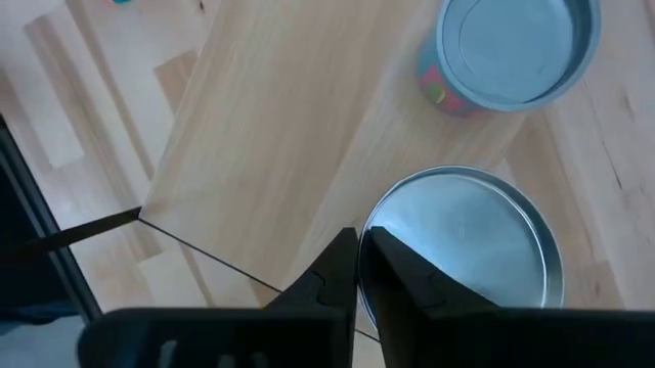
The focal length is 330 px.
closest between the spot at pixel (38,156) and the silvery-topped can at (461,245): silvery-topped can at (461,245)
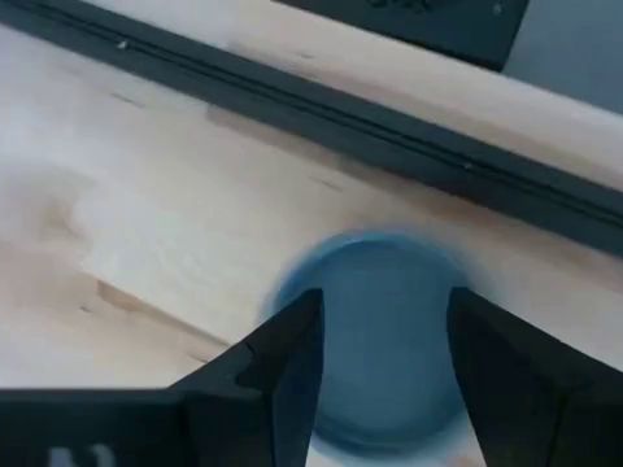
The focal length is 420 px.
closest between the blue-topped can at (374,339) and the black frame rail at (448,143): blue-topped can
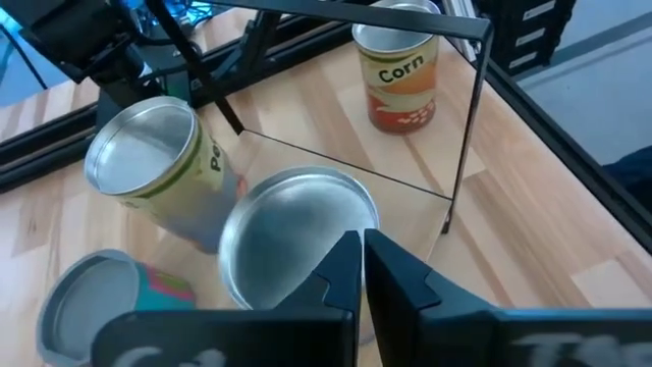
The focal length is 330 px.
closest between the spot at pixel (382,122) and the Corn can at (401,70): Corn can at (401,70)
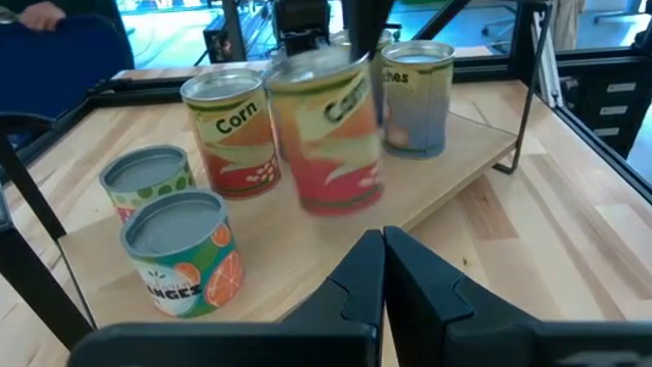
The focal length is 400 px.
closest between the corn can at (232,135) and the spot at pixel (170,90): corn can at (232,135)
